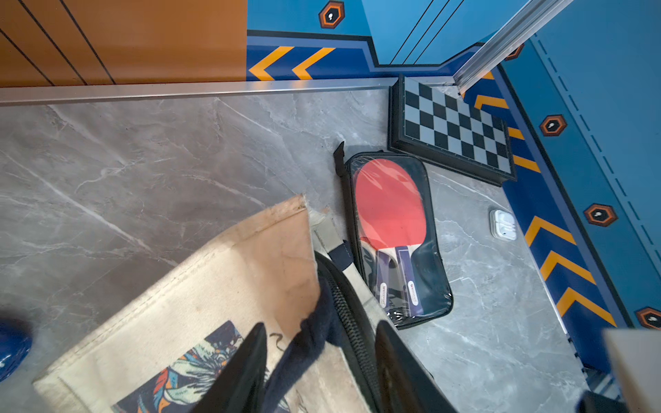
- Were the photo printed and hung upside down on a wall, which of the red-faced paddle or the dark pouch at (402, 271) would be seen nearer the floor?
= the red-faced paddle
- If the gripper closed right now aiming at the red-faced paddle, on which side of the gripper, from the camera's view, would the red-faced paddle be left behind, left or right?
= right
